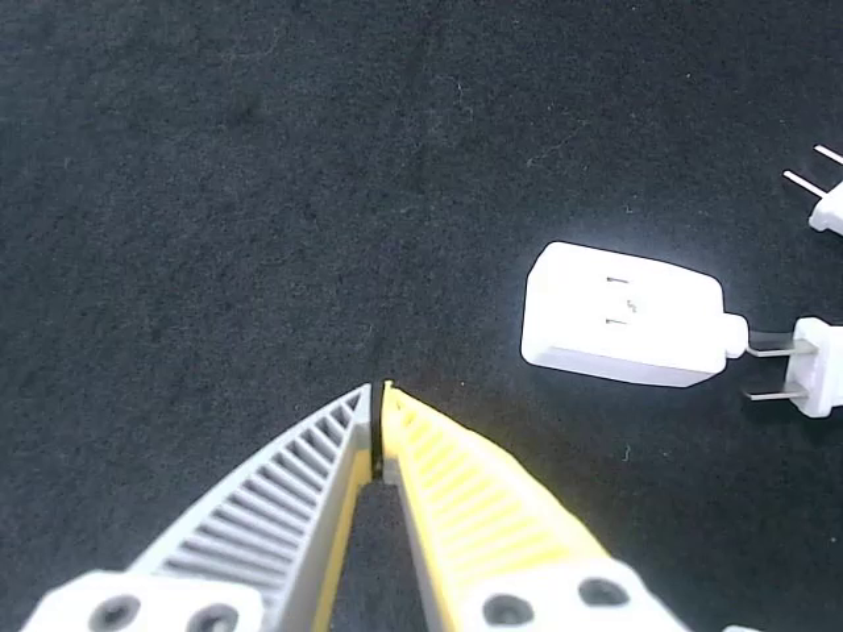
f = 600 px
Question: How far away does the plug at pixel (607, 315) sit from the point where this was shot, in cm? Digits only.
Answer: 15.0

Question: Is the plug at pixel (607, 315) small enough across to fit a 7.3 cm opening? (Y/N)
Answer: Y

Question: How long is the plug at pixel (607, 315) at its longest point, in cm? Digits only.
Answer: 5.8

